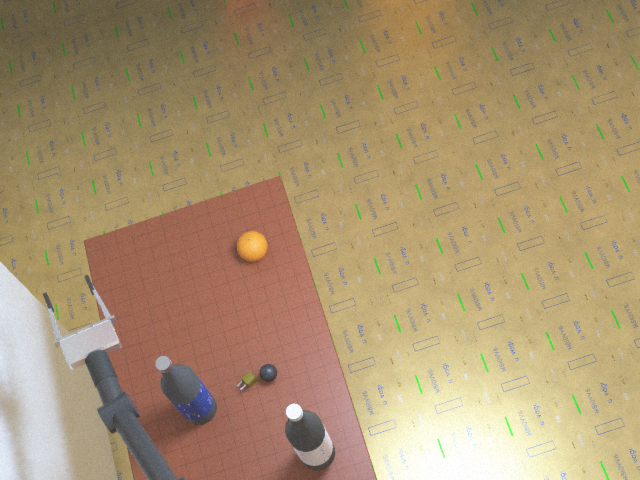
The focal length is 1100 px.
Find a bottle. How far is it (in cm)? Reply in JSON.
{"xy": [309, 438], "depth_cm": 216.0}
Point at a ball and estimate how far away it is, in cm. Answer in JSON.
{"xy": [268, 372], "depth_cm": 241.1}
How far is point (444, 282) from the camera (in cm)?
319.9
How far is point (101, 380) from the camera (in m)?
2.16
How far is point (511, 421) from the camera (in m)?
2.99
